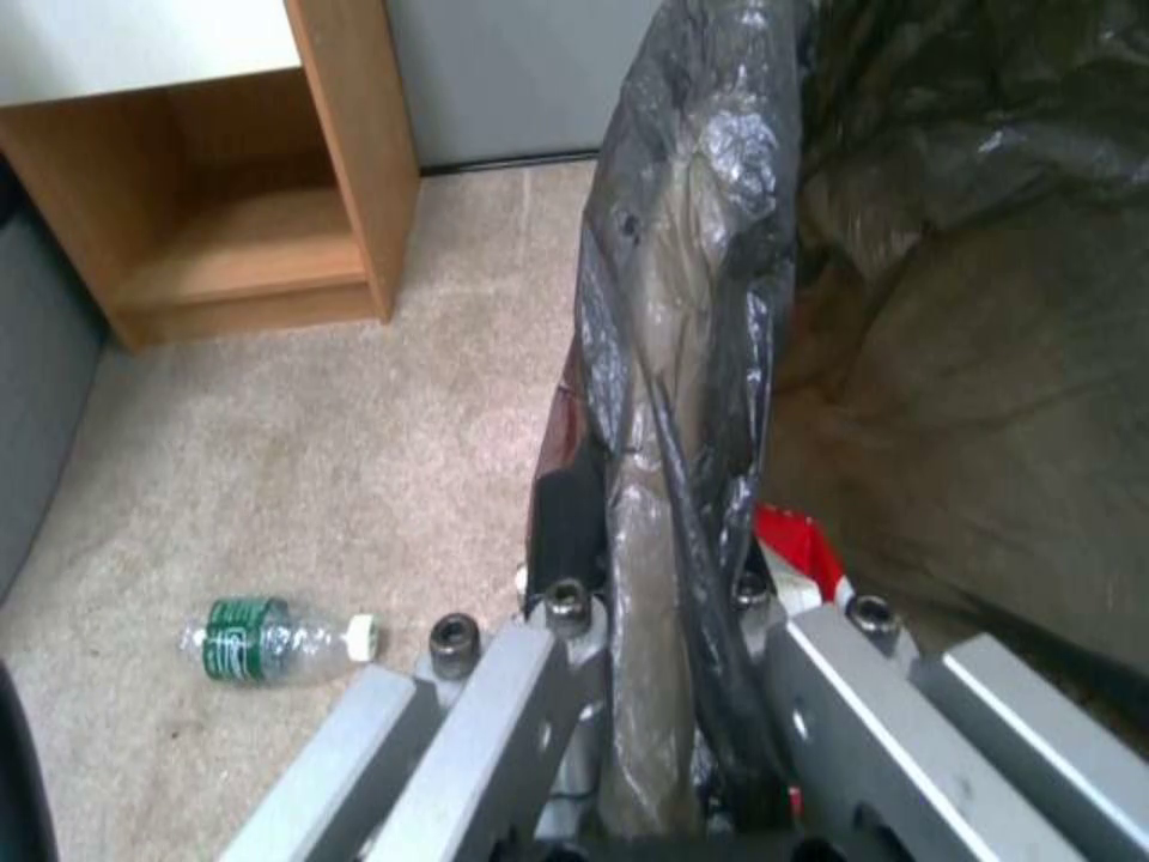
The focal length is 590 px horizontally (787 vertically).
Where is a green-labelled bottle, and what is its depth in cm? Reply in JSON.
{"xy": [271, 639], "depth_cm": 58.8}
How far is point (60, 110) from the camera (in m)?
0.779
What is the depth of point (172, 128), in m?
1.003
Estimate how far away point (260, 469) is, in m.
0.753
